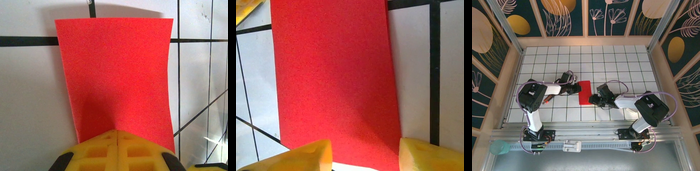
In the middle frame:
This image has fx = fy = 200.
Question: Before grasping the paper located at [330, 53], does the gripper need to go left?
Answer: Yes.

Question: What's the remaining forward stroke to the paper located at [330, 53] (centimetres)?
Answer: 3.9 centimetres.

